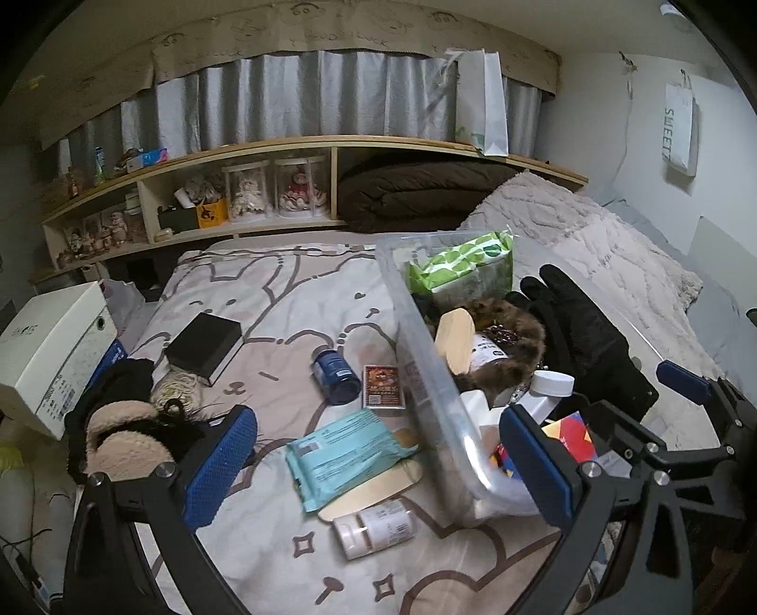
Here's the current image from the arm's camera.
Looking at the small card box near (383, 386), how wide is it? 53 millimeters
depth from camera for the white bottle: 230 millimeters
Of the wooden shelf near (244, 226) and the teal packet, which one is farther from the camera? the wooden shelf
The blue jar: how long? 87 millimeters
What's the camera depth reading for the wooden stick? 294 millimeters
